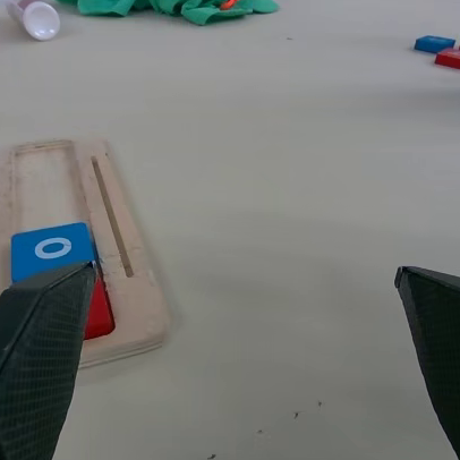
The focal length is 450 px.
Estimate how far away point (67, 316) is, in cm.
8.4
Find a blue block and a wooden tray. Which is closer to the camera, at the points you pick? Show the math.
Blue block: pixel (39, 250), depth ≈ 17.6 cm
Wooden tray: pixel (51, 182), depth ≈ 24.7 cm
Comparison: 17.6 < 24.7
Closer to the camera: blue block
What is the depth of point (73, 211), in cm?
22.6
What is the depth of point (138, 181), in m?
0.249
